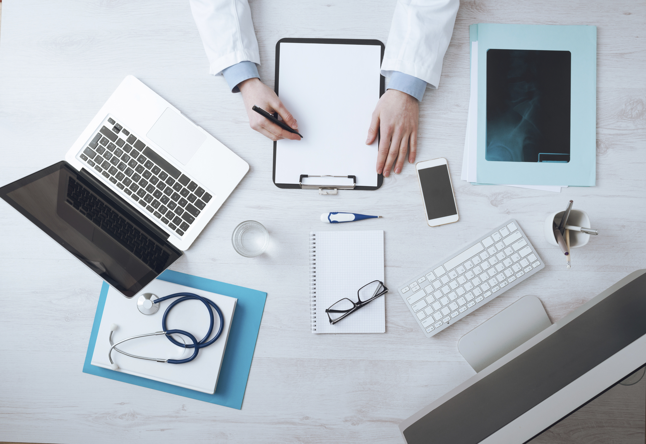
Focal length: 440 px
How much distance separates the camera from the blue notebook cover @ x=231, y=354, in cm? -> 91.2 centimetres
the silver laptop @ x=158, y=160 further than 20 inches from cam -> yes
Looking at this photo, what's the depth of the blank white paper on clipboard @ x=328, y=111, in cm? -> 92.3 centimetres
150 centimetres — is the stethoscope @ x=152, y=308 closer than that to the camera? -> yes
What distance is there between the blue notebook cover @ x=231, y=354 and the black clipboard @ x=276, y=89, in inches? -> 22.1 inches
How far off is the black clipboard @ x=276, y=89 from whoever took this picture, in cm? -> 93.1 centimetres
